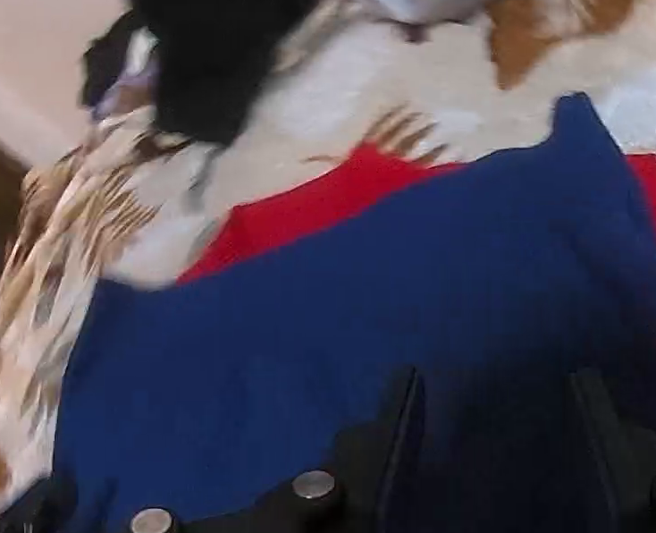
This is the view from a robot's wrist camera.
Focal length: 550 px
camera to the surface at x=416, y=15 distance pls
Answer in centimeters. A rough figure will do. 32 cm
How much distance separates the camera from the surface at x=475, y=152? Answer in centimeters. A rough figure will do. 26 cm
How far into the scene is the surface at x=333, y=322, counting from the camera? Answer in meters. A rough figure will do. 0.25 m
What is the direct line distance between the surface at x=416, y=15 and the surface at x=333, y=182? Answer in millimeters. 123 mm
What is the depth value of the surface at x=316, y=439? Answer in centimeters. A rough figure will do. 22 cm
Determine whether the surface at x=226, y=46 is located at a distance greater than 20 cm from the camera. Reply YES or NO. YES
